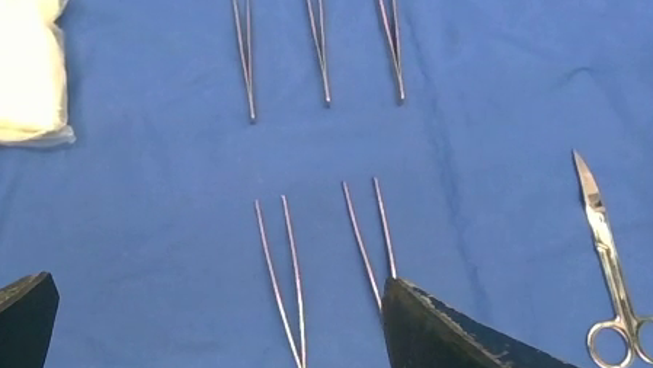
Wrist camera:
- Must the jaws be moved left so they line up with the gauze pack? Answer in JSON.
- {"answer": true}
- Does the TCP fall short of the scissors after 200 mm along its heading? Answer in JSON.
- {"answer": false}
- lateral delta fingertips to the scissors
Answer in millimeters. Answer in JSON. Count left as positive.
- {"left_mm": -231}
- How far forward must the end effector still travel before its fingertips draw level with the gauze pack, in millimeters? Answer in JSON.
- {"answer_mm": 209}
